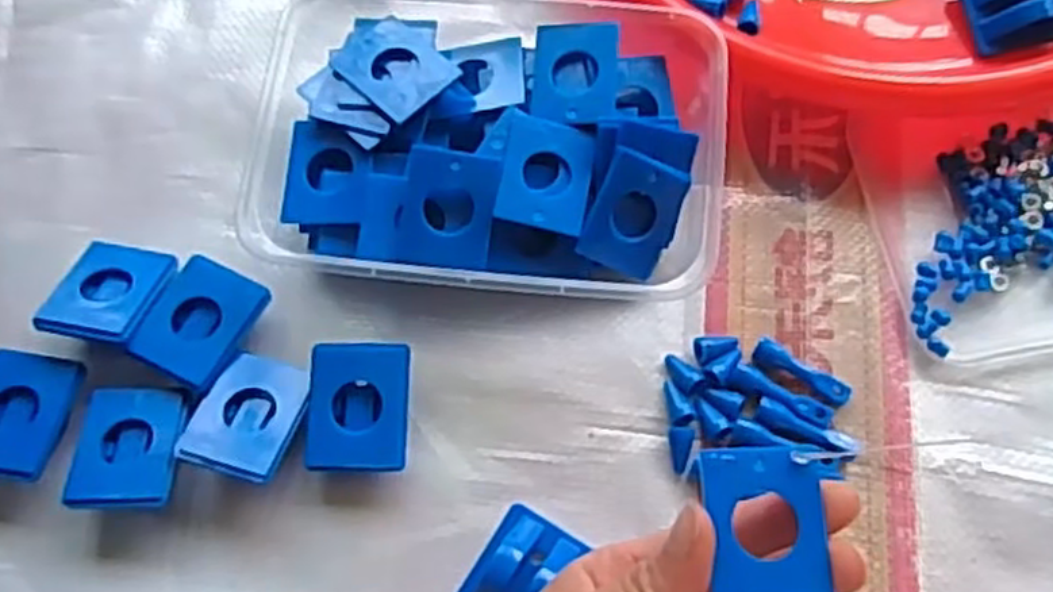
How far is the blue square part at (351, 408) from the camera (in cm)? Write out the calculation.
Edges: (356, 342), (356, 475)
Actual size ≈ 4.7 cm
Size in the image = 475 − 342 = 133 px
Focal length ≈ 990 px
Depth = focal length × actual size / size in the image = 990 × 4.7 / 133 = 35.0 cm
